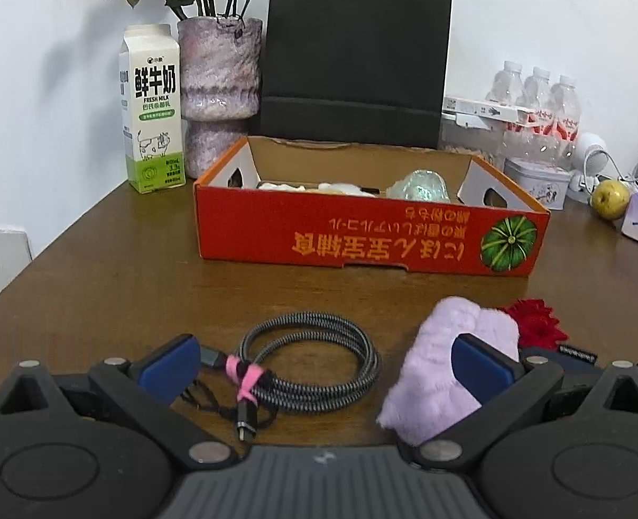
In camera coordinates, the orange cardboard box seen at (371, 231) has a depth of 33.4 cm.
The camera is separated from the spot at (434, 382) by 17.8 cm.
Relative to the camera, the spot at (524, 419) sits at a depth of 7.1 cm.
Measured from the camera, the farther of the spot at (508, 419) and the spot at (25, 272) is the spot at (25, 272).
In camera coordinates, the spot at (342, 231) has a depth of 33.4 cm.
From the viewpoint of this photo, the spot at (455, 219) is 32.5 cm away.
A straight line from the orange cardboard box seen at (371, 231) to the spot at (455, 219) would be 7.5 cm long.
